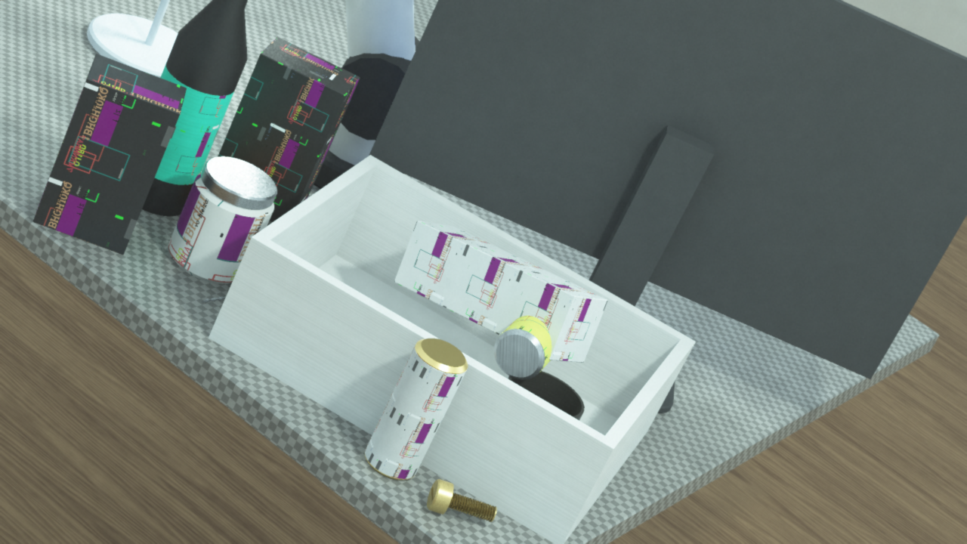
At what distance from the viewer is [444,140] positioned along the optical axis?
2.523 meters

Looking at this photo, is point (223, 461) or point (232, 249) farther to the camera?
point (223, 461)

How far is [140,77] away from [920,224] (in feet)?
2.748

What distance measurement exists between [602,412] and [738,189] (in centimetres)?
27.9

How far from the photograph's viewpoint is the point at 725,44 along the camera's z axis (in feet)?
8.016

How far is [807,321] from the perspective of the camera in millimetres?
2567

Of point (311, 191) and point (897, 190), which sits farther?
point (311, 191)

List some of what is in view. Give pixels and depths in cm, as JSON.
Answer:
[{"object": "box", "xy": [110, 154], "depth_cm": 231.1}, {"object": "can", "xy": [415, 409], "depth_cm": 217.4}]

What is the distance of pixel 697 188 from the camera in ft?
8.251

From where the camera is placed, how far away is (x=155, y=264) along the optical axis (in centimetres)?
237.5

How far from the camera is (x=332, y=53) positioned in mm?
3023

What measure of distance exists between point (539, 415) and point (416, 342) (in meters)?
0.135

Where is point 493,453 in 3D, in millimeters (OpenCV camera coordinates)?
(10, 172, 2228)

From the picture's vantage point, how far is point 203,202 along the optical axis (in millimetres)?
2351

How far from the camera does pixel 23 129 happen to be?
2503 millimetres

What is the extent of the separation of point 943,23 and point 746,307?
311.2 centimetres

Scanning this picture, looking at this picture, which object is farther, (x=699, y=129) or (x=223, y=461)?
(x=223, y=461)

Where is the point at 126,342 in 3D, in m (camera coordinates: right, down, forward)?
(-0.536, 0.106, 3.527)
